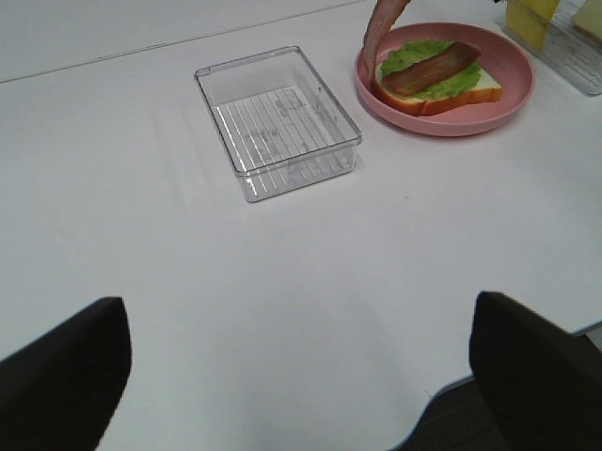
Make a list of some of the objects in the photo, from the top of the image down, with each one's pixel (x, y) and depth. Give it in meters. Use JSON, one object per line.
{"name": "clear plastic container", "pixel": [571, 52], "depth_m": 0.561}
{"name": "green lettuce leaf", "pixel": [412, 52], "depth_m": 0.588}
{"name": "brown bacon strip", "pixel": [456, 57], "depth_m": 0.565}
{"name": "pink plate", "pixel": [501, 58], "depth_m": 0.586}
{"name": "bread slice", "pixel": [486, 89], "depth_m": 0.542}
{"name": "clear plastic container", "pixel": [281, 129], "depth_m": 0.548}

